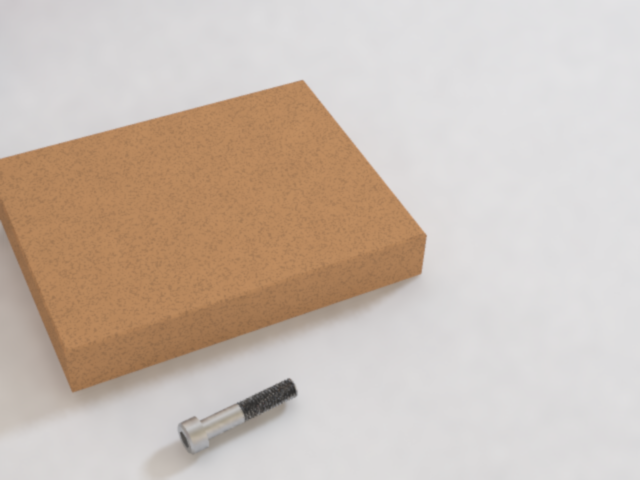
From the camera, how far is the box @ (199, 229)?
0.455 m.
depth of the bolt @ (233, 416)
0.406 m.
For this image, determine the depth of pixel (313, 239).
0.453 m.
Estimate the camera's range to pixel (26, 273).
0.450 m.
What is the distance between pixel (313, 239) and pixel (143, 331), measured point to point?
0.080 m.
